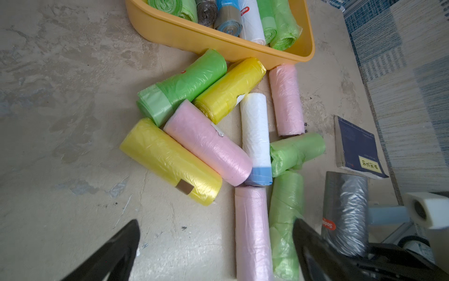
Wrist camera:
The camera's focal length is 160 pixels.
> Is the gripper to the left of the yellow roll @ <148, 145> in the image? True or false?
False.
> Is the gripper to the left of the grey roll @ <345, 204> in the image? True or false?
True.
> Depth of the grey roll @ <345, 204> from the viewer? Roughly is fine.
20 centimeters.
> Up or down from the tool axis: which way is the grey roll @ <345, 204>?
Down.
